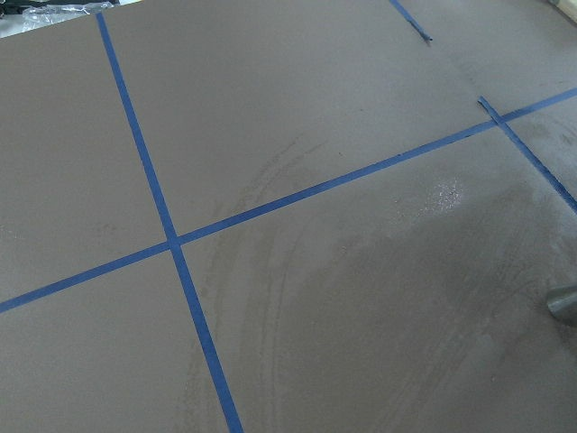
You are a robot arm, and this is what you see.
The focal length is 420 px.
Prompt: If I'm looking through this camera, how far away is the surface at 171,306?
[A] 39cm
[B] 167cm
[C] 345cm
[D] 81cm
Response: A

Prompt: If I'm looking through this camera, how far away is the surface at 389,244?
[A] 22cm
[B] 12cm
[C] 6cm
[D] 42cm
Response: D

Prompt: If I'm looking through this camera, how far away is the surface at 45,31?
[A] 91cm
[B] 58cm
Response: B

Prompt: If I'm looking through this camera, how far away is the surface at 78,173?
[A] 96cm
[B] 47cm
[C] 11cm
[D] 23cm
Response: B

